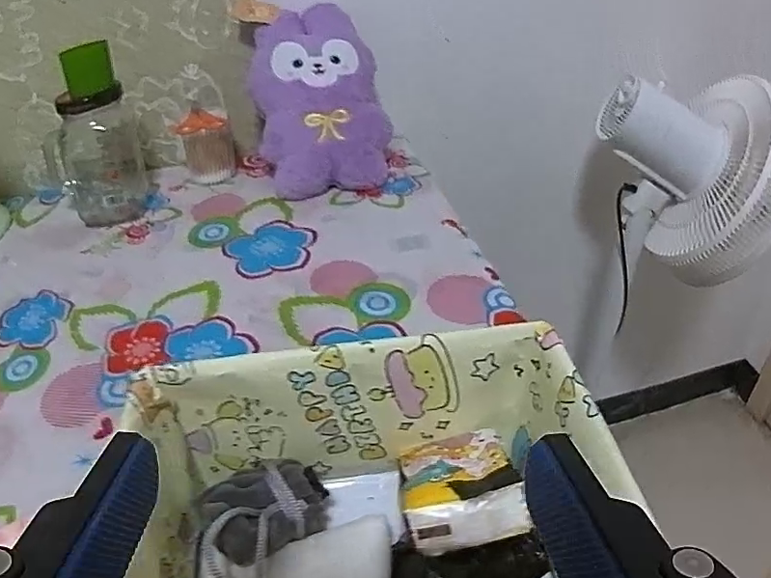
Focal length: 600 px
**Question:** If a grasp were aimed at the exact centre of this view, on which side of the white floor fan would the gripper close, right or left?
**Answer:** left

**Question:** Which thirds line would the white floor fan have to cross the centre of the frame to reach: right or left?
**Answer:** left

